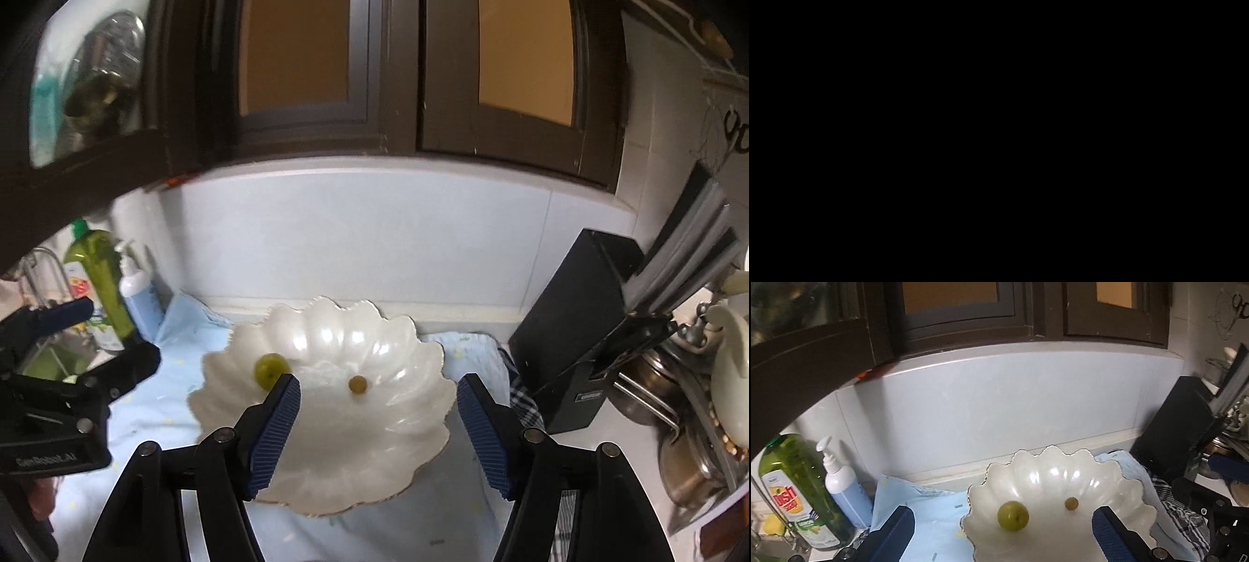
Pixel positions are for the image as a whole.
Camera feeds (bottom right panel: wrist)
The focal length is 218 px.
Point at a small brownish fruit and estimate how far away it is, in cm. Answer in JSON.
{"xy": [1071, 504], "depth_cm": 34.2}
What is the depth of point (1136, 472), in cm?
37.8
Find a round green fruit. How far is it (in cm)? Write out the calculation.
Position in the image: (1013, 516)
Edge pixels: (1005, 502), (1020, 530)
Apparent size = √((1020 − 1005)² + (530 − 502)²) = 32 px
Physical size ≈ 4.7 cm
Depth = focal length × physical size / apparent size = 218 × 4.7 / 32 = 32.0 cm
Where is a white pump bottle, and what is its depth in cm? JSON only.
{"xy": [841, 485], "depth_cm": 27.1}
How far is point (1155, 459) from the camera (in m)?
0.383
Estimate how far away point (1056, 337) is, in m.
0.373
